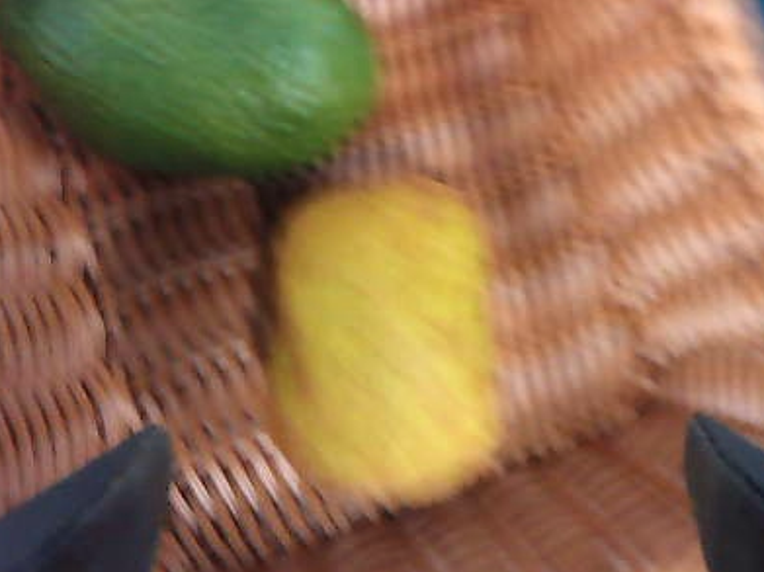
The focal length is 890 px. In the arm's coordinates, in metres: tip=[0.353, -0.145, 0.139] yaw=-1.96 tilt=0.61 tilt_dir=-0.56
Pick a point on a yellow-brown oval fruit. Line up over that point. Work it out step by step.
Yellow-brown oval fruit: pixel (382, 338)
Spot straight below the gripper: (401, 449)
Offset right in the image: about -0.005 m
Offset up in the image: about 0.023 m
Image right, in the arm's axes = (cos(yaw), sin(yaw)) = (cos(-1.96), sin(-1.96)) = (-0.379, -0.925)
Image up, in the arm's axes = (-sin(yaw), cos(yaw)) = (0.925, -0.379)
Move = offset right * image right + offset up * image up = -0.005 * (-0.379, -0.925) + 0.023 * (0.925, -0.379) = (0.023, -0.004) m
Goal = tip + move = (0.353, -0.145) + (0.023, -0.004) = (0.376, -0.149) m
Length of the move = sqrt(0.023^2 + (-0.004)^2) = 0.023 m
Lined up before moving (within 0.02 m)? 0.023 >= 0.02, so no
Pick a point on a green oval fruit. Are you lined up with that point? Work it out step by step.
Green oval fruit: pixel (186, 43)
Spot straight below the gripper: (401, 449)
Offset right in the image: about -0.046 m
Offset up in the image: about 0.083 m
Image right, in the arm's axes = (cos(yaw), sin(yaw)) = (cos(-1.96), sin(-1.96)) = (-0.379, -0.925)
Image up, in the arm's axes = (-sin(yaw), cos(yaw)) = (0.925, -0.379)
Move = offset right * image right + offset up * image up = -0.046 * (-0.379, -0.925) + 0.083 * (0.925, -0.379) = (0.094, 0.011) m
Goal = tip + move = (0.353, -0.145) + (0.094, 0.011) = (0.447, -0.134) m
Length of the move = sqrt(0.094^2 + 0.011^2) = 0.095 m
Lined up (within 0.02 m)? 0.095 >= 0.02, so no
